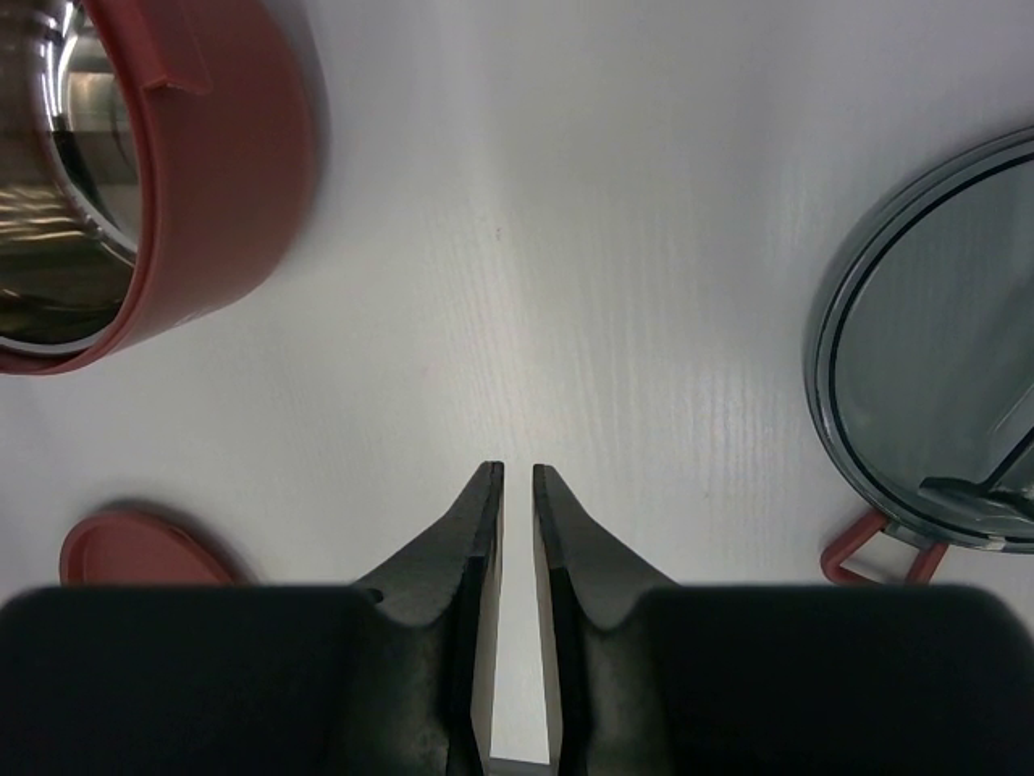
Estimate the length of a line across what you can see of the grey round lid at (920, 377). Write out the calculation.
Physical size ~ 12.3 cm
Endpoints: (920, 180), (920, 532)
Size in the image = 532 - 180 = 352 px
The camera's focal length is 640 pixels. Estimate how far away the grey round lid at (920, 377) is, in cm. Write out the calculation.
Distance from the camera = focal length * physical size / size in the image = 640 * 12.3 / 352 = 22.4 cm
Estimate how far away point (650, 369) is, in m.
0.245
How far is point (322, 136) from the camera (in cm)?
24.3
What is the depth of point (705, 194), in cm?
21.6
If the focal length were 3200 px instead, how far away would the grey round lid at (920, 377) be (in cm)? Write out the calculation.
Distance from the camera = focal length * physical size / size in the image = 3200 * 12.3 / 352 = 111.8 cm
